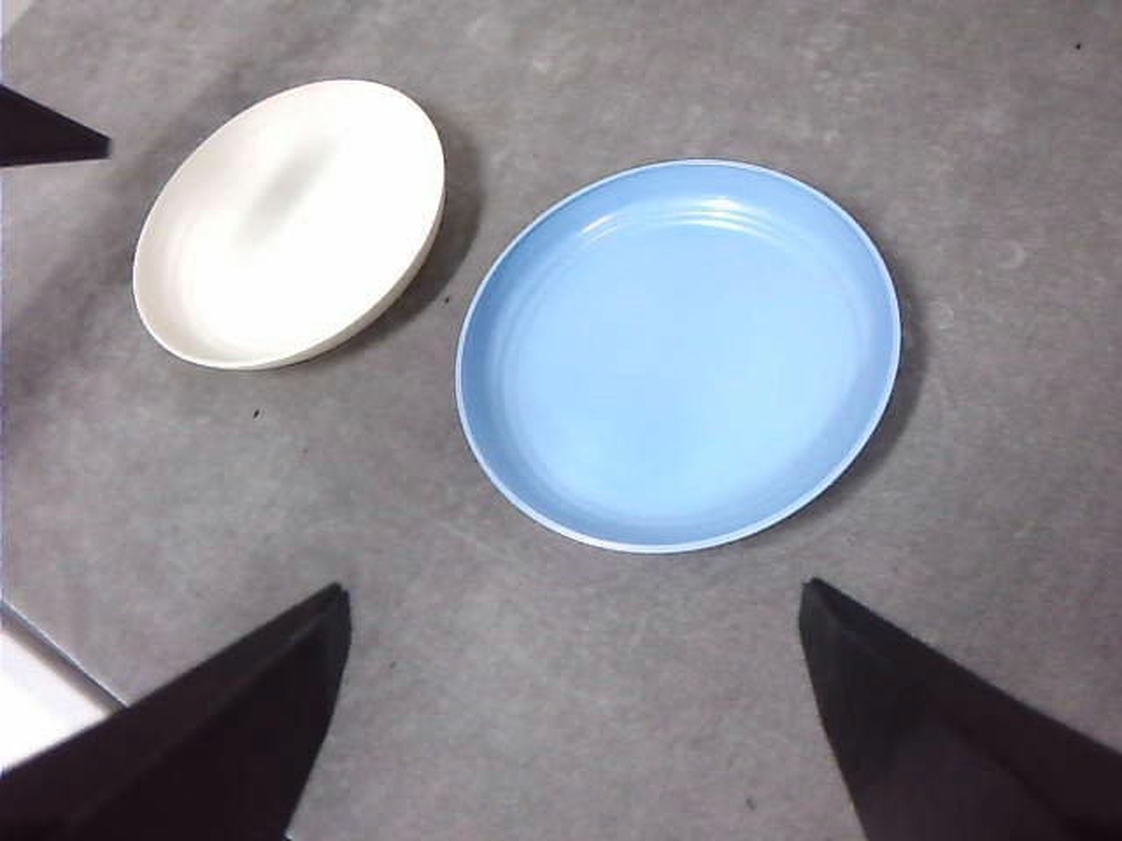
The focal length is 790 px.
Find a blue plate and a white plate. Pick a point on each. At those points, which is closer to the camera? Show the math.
Blue plate: at (679, 354), depth ≈ 37.4 cm
White plate: at (298, 219), depth ≈ 48.0 cm
Compare the depths: 37.4 < 48.0
Closer: blue plate
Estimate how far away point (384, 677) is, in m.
0.353
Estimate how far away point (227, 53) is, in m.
0.583
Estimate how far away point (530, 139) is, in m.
0.466
